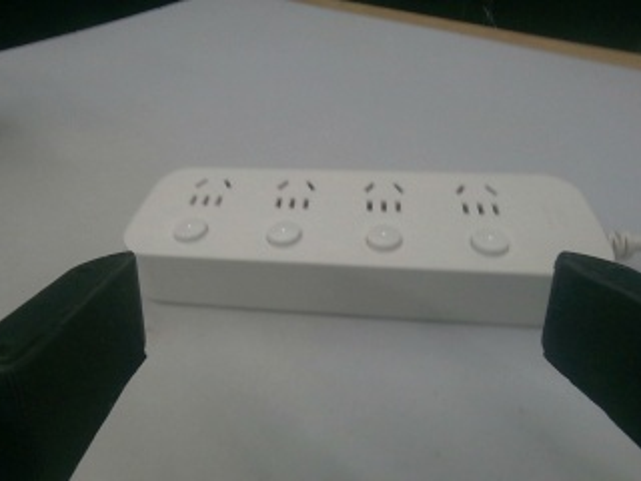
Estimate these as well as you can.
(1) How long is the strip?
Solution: 7.9 inches
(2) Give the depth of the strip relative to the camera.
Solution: 7.1 inches
